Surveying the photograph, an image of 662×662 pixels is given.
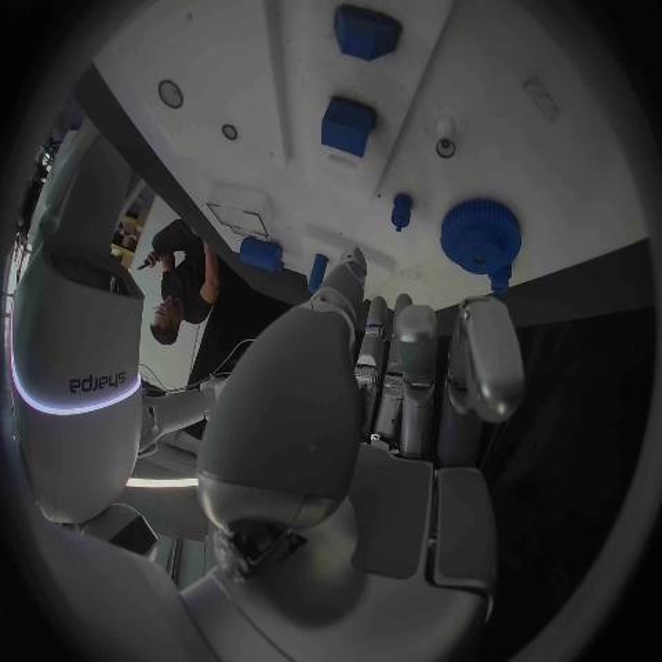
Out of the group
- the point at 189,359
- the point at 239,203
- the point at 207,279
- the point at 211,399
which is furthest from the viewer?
the point at 189,359

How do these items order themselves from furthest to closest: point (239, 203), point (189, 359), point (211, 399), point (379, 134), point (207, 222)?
point (189, 359)
point (211, 399)
point (207, 222)
point (239, 203)
point (379, 134)

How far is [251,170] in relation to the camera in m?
0.13

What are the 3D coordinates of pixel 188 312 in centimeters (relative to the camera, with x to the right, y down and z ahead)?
(-110.4, -12.0, 116.3)

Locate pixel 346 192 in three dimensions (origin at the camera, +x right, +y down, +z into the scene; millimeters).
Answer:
(10, -80, 118)

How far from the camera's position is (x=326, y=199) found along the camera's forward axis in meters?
0.14

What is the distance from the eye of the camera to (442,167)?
0.263ft

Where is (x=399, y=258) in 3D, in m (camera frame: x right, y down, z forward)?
(0.067, -0.060, 0.178)

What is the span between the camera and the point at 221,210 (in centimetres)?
15.8

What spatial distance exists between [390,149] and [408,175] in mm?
24

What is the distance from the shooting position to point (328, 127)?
0.06 meters

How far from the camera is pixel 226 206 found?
15.1 centimetres

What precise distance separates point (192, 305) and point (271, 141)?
1469 millimetres

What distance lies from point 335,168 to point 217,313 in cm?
179.7

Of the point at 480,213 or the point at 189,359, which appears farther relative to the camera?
the point at 189,359

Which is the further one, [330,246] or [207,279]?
[207,279]

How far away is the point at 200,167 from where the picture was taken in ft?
0.41

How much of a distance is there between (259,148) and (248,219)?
0.263 ft

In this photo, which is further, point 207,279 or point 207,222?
point 207,279

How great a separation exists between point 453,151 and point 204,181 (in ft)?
0.71

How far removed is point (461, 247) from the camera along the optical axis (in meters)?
0.10

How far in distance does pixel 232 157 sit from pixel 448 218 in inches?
6.43

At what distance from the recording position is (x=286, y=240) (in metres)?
0.23
